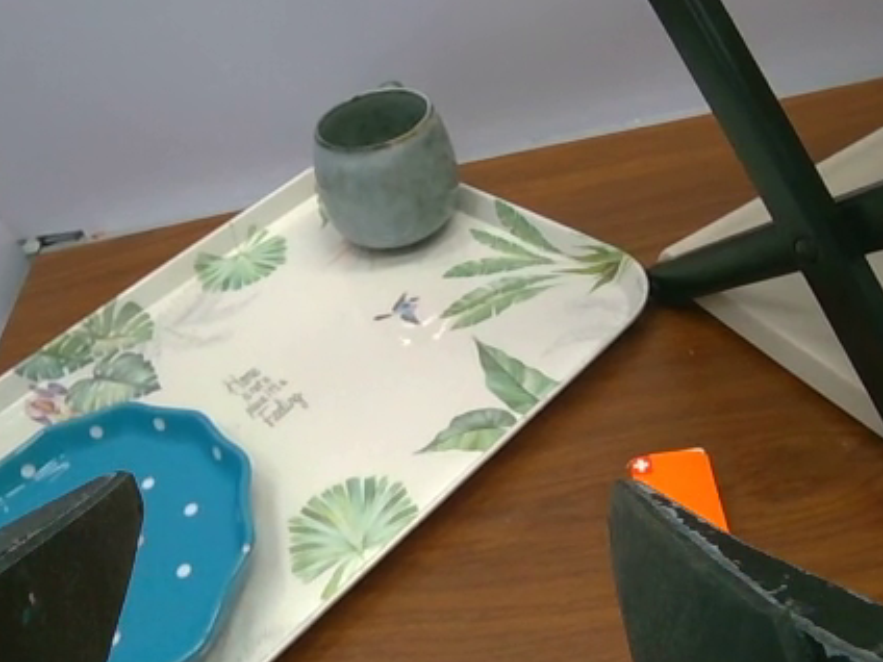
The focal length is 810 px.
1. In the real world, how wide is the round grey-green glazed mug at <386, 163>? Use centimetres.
roughly 9.0 centimetres
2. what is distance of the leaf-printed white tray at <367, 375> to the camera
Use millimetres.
Maybe 488 millimetres.
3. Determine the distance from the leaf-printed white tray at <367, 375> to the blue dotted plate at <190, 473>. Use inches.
My estimate is 4.6 inches.
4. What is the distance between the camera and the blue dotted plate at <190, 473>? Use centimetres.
Around 44.5 centimetres.
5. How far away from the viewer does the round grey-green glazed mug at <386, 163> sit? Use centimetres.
Roughly 50.6 centimetres.
